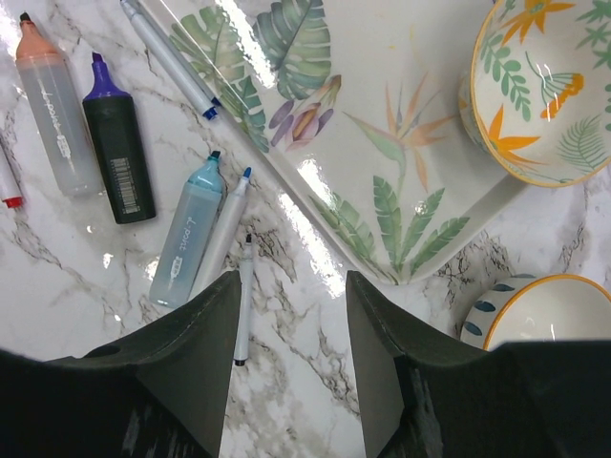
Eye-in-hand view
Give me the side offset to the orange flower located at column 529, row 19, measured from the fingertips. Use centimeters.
14.7 right
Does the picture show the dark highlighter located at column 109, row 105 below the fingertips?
no
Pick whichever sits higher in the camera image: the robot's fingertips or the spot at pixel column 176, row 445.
the robot's fingertips
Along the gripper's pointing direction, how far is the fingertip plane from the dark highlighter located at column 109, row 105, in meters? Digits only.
0.111
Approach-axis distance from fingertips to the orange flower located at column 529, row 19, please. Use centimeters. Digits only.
17.0
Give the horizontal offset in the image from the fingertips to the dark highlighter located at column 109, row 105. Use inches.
4.2 left
